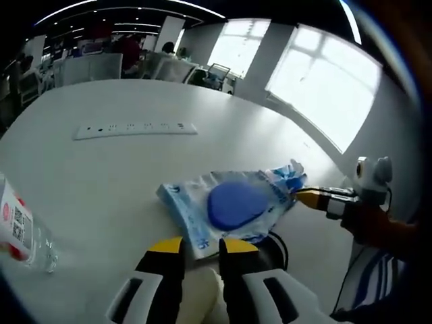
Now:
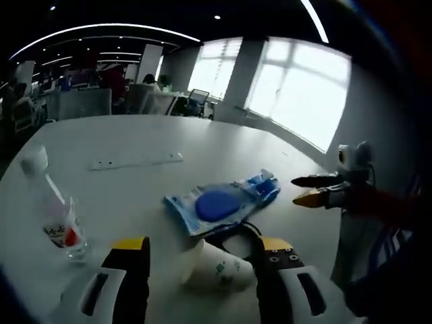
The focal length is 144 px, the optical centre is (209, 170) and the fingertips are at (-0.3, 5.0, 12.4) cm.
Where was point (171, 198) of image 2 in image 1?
[172, 187]
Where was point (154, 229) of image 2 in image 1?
[143, 234]
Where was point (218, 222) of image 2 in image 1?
[237, 232]
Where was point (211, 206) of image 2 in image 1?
[229, 204]
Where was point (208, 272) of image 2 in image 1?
out of view
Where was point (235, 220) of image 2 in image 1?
[260, 230]
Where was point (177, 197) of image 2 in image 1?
[182, 186]
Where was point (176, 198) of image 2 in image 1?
[180, 187]
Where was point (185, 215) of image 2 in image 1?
[189, 218]
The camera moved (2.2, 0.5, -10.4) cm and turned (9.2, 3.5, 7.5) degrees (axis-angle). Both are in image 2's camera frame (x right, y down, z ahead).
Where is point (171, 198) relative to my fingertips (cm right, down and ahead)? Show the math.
Same point in image 1: (172, 187)
Lens distortion: small
With the camera's turn undone = (172, 187) rotated by (-9.2, -3.5, -7.5) degrees = (165, 217)
Shift in y = 217 - 198 = 19 px
Pixels from centre = 217 - 170 = 47 px
Depth = (focal length × move down - pixels from centre × move ahead) / shift = (144 × 0.5 - 47 × (-10.4)) / 19 = (72 - (-488.8)) / 19 = 560.8 / 19 = 29.5 cm
Right of the camera ≈ -8.3 cm
Down from the camera ≈ 5.8 cm
Offset = (right, down, depth) - fingertips = (-8.3, 5.8, 29.5) - (-0.3, 5.0, 12.4) = (-8.0, 0.8, 17.1) cm
Between the fingers? no
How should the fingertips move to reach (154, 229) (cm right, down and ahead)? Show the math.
Same point in image 1: (143, 234)
Lens distortion: noticeable, but triangulation still works here
With the camera's turn undone = (143, 234) rotated by (-9.2, -3.5, -7.5) degrees = (137, 277)
Shift in y = 277 - 229 = 48 px
Pixels from centre = 277 - 170 = 107 px
Depth = (focal length × move down - pixels from centre × move ahead) / shift = (144 × 0.5 - 107 × (-10.4)) / 48 = (72 - (-1112.8)) / 48 = 1184.8 / 48 = 24.7 cm
Right of the camera ≈ -10.8 cm
Down from the camera ≈ 11.4 cm
Offset = (right, down, depth) - fingertips = (-10.8, 11.4, 24.7) - (-0.3, 5.0, 12.4) = (-10.5, 6.4, 12.3) cm
Between the fingers? no
